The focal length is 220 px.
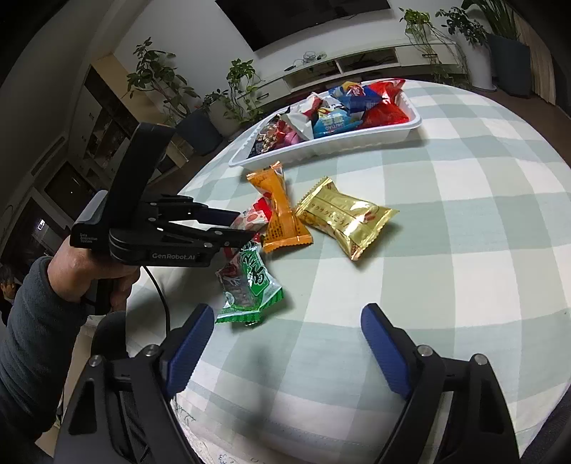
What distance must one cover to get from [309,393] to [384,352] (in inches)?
2.43

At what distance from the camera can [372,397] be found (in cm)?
9.8

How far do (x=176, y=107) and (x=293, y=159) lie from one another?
250.7 cm

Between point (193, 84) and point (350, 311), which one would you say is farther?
point (193, 84)

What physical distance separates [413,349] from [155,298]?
0.287 meters

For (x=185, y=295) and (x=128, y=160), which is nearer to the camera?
(x=128, y=160)

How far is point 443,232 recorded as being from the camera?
13.5cm

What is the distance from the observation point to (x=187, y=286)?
0.774 ft

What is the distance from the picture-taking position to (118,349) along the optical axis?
21.4 centimetres

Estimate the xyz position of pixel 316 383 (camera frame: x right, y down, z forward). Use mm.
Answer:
(19, 85, 118)

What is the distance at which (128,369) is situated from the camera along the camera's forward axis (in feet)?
0.189

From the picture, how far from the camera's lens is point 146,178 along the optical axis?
0.132 meters

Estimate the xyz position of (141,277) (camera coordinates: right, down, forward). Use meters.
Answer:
(-0.232, 0.049, 0.295)

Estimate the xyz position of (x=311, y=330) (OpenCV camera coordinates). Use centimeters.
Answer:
(1.8, 5.7, 14.4)

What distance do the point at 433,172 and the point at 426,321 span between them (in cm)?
14.2

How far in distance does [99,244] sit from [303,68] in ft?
6.352

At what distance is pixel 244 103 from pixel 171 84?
3.266ft

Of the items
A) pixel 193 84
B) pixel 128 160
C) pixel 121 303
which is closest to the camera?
pixel 128 160

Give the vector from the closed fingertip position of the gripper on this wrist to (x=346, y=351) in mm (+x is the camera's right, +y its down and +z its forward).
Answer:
(37, 29, -6)

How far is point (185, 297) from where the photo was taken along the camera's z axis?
0.225 metres

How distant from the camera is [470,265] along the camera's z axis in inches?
4.35

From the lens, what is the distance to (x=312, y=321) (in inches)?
5.79

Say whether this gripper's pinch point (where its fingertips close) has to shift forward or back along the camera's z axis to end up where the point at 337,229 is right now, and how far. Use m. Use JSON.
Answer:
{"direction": "forward", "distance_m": 0.036}

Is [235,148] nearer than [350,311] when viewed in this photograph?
No

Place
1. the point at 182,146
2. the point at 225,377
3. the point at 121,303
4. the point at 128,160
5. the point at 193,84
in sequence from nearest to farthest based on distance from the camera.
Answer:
the point at 128,160 < the point at 225,377 < the point at 121,303 < the point at 193,84 < the point at 182,146

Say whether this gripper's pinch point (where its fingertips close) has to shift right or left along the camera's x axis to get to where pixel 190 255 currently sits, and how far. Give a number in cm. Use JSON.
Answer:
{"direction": "left", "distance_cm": 7.6}

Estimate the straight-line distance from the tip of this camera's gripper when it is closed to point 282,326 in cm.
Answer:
3.4
